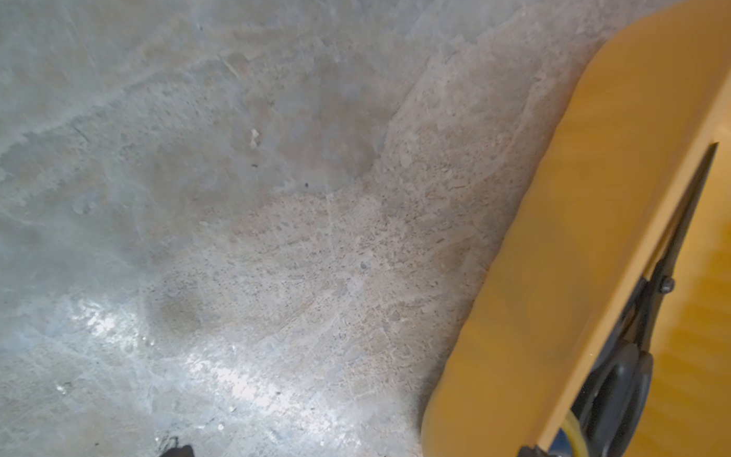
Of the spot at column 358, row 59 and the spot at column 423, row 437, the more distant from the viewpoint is the spot at column 423, row 437.
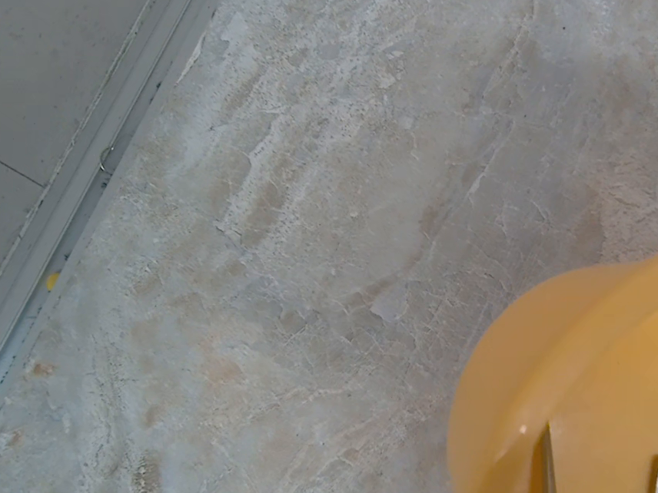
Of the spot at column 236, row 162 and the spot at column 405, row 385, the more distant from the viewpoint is the spot at column 236, row 162.
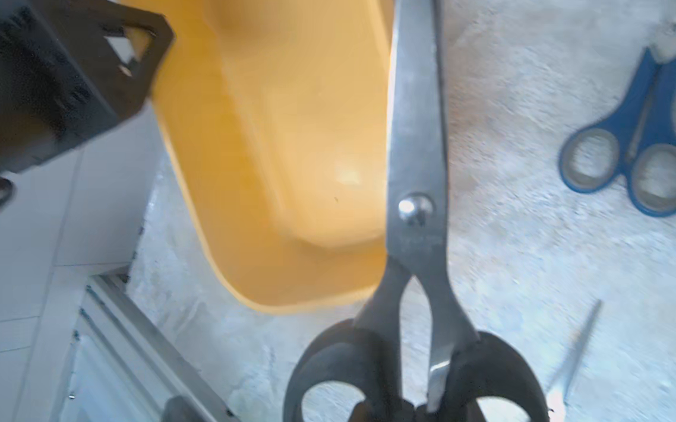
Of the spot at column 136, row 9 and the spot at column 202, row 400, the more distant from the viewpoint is the spot at column 202, row 400.
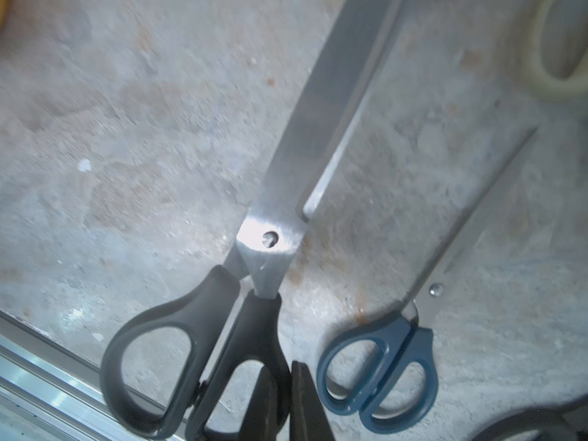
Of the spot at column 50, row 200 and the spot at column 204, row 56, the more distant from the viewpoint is the spot at column 50, row 200.
